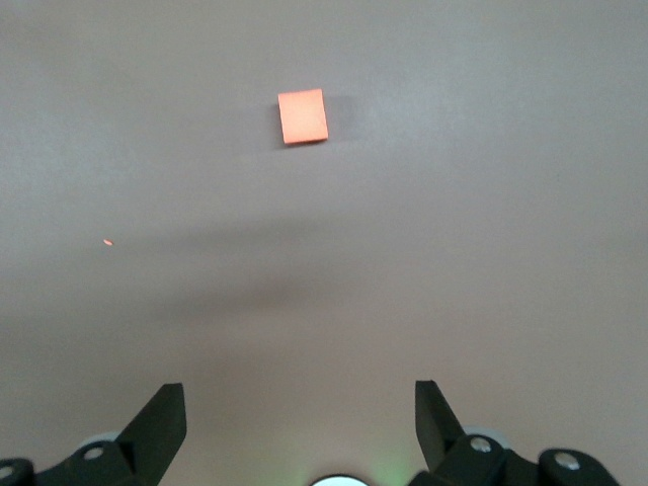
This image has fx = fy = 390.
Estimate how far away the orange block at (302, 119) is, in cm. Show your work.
Physical size ≈ 6.5 cm
Edges: (299, 92), (306, 141)
Apparent size = √((306 - 299)² + (141 - 92)²) = 49 px
Distance from the camera = focal length × physical size / apparent size = 390 × 6.5 / 49 = 51.7 cm
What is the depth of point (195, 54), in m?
0.560
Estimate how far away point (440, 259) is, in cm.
61.7
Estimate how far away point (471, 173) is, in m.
0.587
